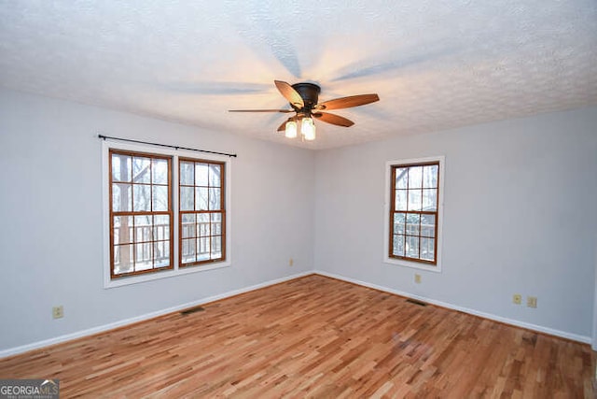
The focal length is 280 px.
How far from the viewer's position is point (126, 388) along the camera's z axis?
2.22 metres

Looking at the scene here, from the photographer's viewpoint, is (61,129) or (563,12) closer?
(563,12)

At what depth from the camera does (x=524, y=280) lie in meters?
3.38

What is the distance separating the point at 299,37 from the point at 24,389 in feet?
11.1

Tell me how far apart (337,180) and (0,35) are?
4.50m

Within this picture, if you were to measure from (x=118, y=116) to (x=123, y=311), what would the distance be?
7.64 ft

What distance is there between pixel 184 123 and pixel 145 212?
129 cm

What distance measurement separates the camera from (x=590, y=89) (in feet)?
8.29

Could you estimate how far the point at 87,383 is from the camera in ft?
7.46

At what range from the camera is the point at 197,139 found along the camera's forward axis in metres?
3.95

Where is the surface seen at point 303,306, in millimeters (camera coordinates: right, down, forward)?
(73, 1529, 3959)

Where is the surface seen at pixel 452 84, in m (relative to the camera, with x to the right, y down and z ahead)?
(1.38, -1.03, 2.48)

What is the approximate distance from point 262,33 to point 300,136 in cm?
280

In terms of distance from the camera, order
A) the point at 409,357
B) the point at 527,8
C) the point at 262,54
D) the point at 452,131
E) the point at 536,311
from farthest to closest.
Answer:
the point at 452,131 > the point at 536,311 > the point at 409,357 > the point at 262,54 > the point at 527,8

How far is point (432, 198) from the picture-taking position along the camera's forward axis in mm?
4230

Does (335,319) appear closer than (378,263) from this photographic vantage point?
Yes

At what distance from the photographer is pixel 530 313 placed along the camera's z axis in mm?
3338

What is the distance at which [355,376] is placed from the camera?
95.4 inches

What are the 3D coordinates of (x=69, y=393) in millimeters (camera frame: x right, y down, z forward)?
(-1773, 1503, 2150)

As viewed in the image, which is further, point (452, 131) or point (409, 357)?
point (452, 131)

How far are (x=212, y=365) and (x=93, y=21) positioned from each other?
108 inches

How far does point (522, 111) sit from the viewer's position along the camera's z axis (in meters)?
3.17

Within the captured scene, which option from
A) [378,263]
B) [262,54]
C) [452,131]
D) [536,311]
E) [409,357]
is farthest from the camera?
[378,263]
